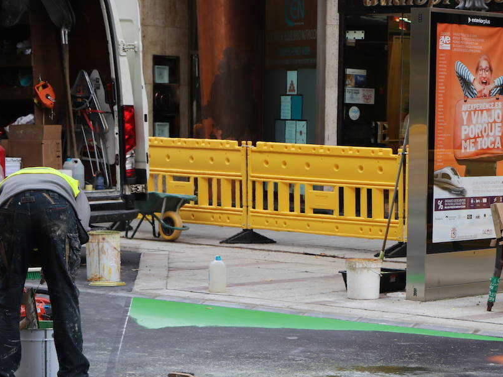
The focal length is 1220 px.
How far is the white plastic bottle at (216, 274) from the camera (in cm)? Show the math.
Endpoints: (217, 255), (217, 292)
Physical span ≈ 38.0 cm
Apparent span = 292 - 255 = 37 px
Distance = focal length * physical span / apparent span = 1220 * 38.0 / 37 = 1253.0 cm
